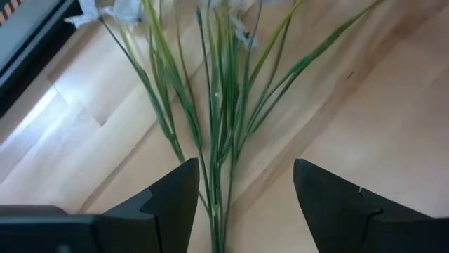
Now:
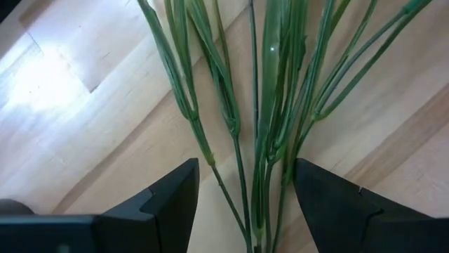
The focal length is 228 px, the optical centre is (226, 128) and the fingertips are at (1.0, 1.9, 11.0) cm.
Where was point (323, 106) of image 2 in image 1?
[251, 127]
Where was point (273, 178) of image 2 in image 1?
[223, 172]
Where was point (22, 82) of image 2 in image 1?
[51, 121]
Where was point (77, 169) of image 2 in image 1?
[94, 179]
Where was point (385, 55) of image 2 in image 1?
[285, 95]
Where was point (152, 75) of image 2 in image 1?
[142, 112]
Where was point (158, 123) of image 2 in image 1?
[148, 143]
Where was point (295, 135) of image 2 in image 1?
[235, 145]
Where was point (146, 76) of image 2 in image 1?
[138, 113]
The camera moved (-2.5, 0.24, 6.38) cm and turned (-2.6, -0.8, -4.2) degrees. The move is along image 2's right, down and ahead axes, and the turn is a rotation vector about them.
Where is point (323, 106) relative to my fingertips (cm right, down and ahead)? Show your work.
In image 1: (251, 127)
Lens distortion: small
With the camera's turn undone = (251, 127) rotated by (2.6, 0.8, 4.2) degrees = (255, 119)
Shift in x = 255 − 323 = -68 px
Pixels from centre = 255 − 226 = 29 px
Depth = (focal length × move right − pixels from centre × move ahead) / shift = (228 × (-2.5) − 29 × 6.38) / (-68) = (-570 − 185.02) / (-68) = -755.02 / (-68) = 11.1 cm
Right of the camera = (x − centre x) × depth / focal length = (323 − 226) × 11.1 / 228 = 4.7 cm
Down from the camera = (y − centre y) × depth / focal length = (106 − 128) × 11.1 / 228 = -1.1 cm
Offset = (right, down, depth) − fingertips = (4.7, -1.1, 11.1) − (1.0, 1.9, 11.0) = (3.7, -3.0, 0.1) cm
Between the fingers? no
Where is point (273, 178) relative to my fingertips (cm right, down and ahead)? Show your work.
In image 1: (223, 172)
Lens distortion: small
With the camera's turn undone = (223, 172) rotated by (2.6, 0.8, 4.2) degrees = (223, 161)
Shift in x = 223 − 273 = -50 px
Pixels from centre = 223 − 226 = -3 px
Depth = (focal length × move right − pixels from centre × move ahead) / shift = (228 × (-2.5) − (-3) × 6.38) / (-50) = (-570 − (-19.14)) / (-50) = -550.86 / (-50) = 11.0 cm
Right of the camera = (x − centre x) × depth / focal length = (273 − 226) × 11.0 / 228 = 2.3 cm
Down from the camera = (y − centre y) × depth / focal length = (178 − 128) × 11.0 / 228 = 2.4 cm
Offset = (right, down, depth) − fingertips = (2.3, 2.4, 11.0) − (1.0, 1.9, 11.0) = (1.3, 0.5, 0.0) cm
Between the fingers? yes
